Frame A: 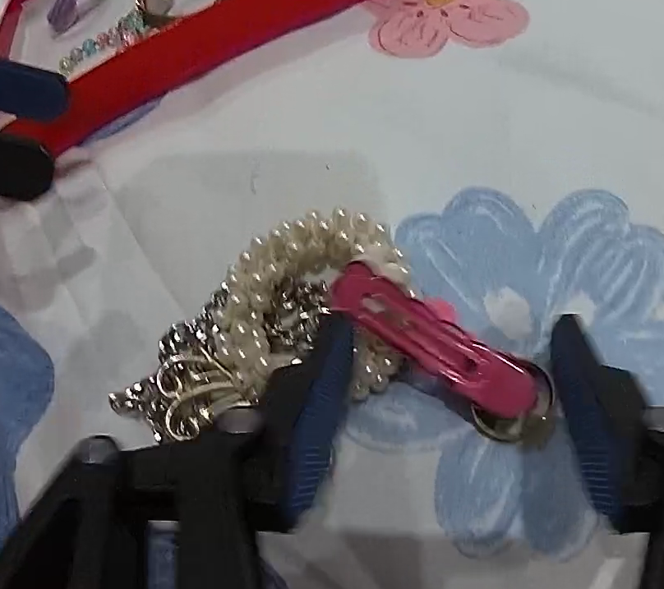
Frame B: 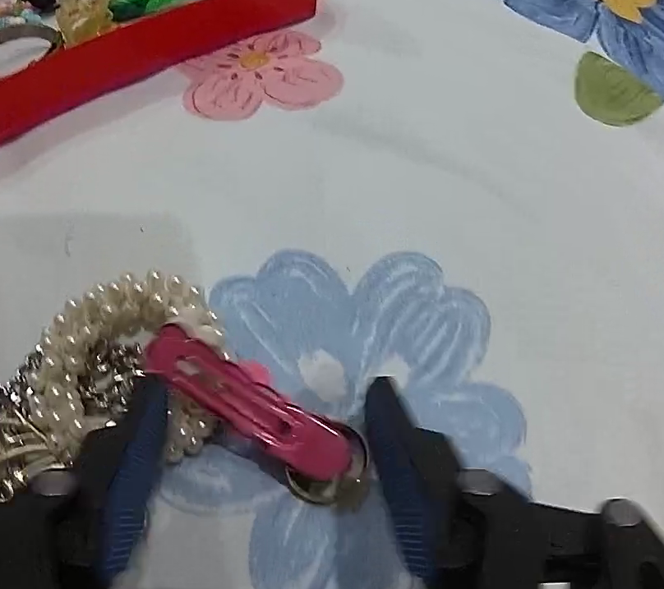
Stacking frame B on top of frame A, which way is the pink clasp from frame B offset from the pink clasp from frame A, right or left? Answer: Left.
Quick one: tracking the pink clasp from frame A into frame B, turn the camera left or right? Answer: Left.
